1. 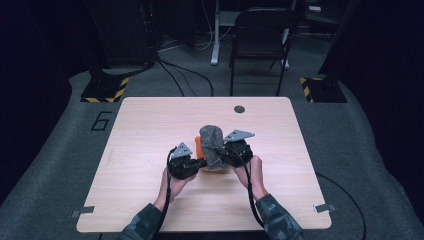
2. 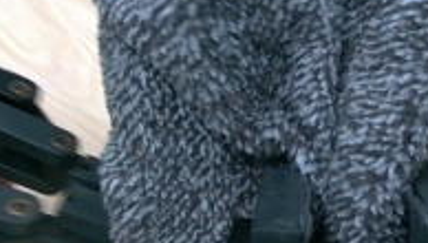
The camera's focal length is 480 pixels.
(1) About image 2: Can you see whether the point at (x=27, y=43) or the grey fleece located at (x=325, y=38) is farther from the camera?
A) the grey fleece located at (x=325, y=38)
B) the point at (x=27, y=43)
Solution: B
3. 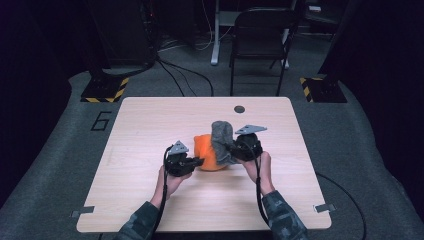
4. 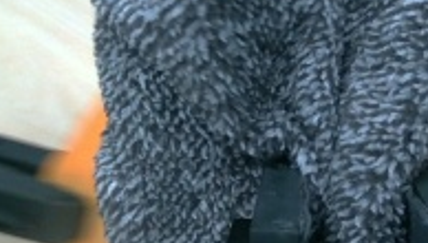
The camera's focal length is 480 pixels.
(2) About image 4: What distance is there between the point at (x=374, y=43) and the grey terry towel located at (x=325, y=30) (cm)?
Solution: 1 cm
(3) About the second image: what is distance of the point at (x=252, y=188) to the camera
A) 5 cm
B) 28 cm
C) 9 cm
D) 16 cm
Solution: C
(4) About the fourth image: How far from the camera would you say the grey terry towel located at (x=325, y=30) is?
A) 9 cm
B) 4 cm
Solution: A
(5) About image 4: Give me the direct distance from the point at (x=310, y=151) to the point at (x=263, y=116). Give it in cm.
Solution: 1 cm
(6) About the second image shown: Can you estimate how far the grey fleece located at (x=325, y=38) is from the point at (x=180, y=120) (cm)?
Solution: 3 cm
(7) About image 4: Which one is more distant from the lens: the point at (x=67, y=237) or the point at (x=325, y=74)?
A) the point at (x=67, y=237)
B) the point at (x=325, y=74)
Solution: A
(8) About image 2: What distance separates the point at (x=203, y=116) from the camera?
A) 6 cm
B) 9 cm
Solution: B
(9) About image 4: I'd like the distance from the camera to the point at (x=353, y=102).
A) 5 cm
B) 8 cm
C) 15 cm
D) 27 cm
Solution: B
